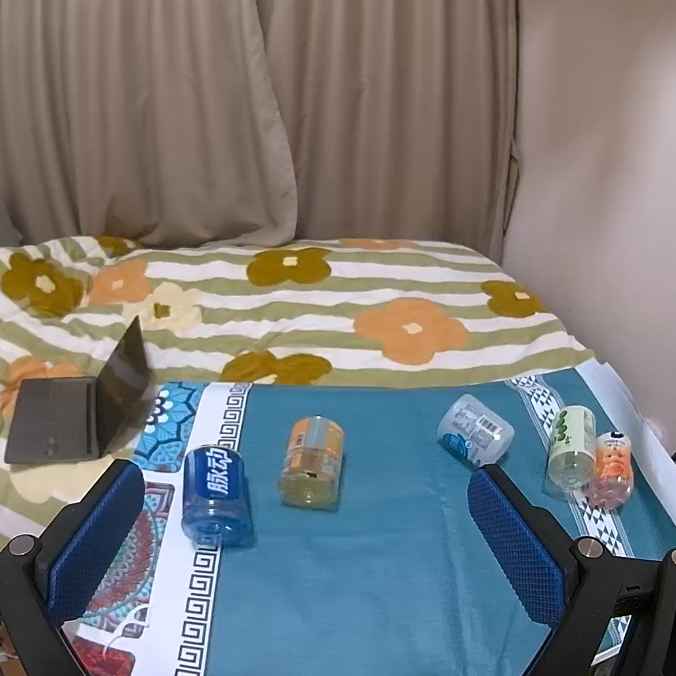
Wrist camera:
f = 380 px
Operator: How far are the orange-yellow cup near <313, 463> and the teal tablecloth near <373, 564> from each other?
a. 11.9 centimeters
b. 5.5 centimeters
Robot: a
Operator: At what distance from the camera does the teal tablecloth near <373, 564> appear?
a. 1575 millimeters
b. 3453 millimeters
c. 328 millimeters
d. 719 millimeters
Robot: c
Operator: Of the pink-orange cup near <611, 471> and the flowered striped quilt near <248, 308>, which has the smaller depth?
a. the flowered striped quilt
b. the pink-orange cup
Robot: b
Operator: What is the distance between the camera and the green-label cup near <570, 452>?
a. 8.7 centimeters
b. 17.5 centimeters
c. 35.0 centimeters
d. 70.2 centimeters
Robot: c
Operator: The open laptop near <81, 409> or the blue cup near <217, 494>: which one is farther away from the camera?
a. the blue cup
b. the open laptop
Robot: b
